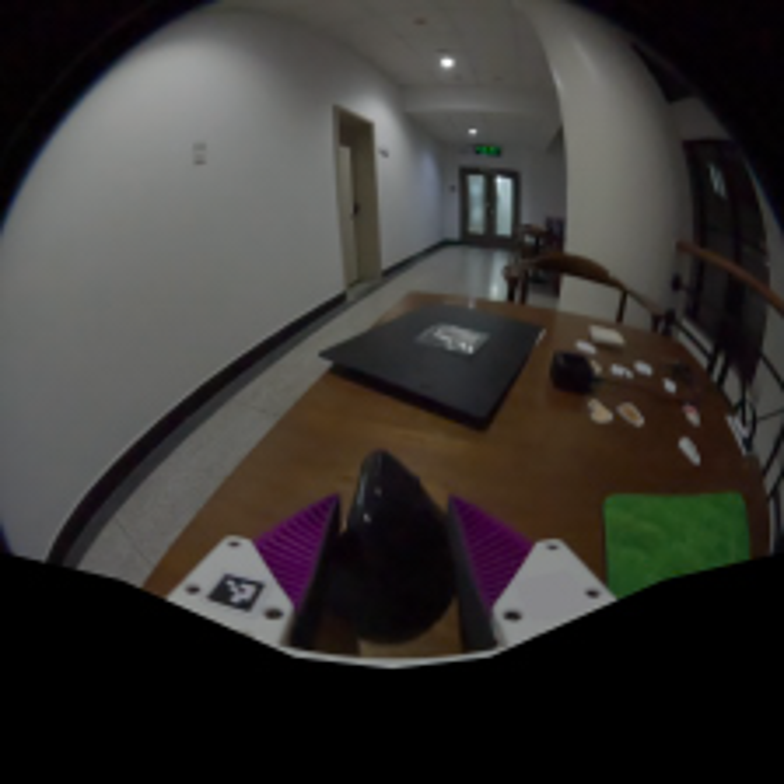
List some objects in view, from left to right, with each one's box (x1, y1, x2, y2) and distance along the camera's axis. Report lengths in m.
black laptop: [322, 304, 542, 427], 0.366 m
door: [340, 147, 360, 287], 2.829 m
door: [462, 168, 518, 248], 5.160 m
wooden chair: [504, 252, 665, 332], 0.855 m
small white piece: [588, 326, 626, 346], 0.426 m

